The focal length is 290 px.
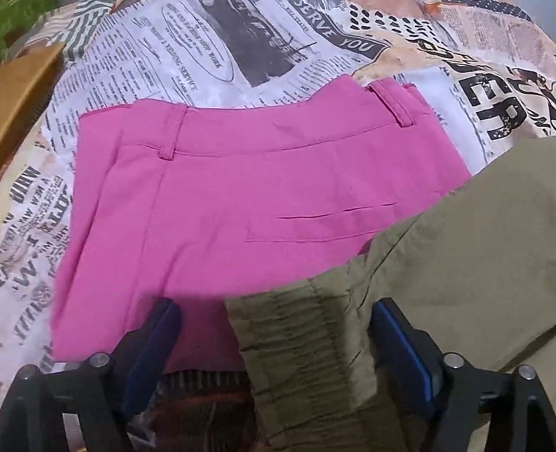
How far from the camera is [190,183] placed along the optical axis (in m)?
0.15

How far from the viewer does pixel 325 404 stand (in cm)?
8.5

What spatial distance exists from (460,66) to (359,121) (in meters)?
0.12

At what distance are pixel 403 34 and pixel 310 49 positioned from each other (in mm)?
125

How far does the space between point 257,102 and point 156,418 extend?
22.1 centimetres

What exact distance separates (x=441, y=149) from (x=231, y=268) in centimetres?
13.8

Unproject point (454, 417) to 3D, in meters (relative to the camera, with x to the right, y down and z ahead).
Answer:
(0.044, 0.047, 0.048)

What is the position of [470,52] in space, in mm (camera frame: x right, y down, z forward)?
(244, -221, 248)

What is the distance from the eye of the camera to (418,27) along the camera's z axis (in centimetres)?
25.3

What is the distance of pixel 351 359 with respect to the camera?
90mm

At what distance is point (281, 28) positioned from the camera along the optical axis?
24.4 cm

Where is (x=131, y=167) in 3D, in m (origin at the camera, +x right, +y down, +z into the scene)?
(-0.086, -0.034, 0.148)

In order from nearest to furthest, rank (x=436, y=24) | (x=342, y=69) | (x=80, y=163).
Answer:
(x=80, y=163), (x=342, y=69), (x=436, y=24)

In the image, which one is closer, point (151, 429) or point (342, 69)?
point (151, 429)

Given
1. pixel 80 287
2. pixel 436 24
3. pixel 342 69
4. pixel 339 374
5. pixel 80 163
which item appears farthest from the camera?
pixel 436 24

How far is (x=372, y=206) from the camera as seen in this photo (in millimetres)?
142

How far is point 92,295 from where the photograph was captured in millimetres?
110

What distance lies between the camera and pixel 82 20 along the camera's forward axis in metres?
0.36

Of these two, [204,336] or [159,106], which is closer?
[204,336]

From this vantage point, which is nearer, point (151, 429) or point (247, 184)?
point (151, 429)

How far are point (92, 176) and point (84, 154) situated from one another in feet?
0.08

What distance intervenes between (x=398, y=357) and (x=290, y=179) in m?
0.11

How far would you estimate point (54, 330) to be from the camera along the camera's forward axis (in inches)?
3.86
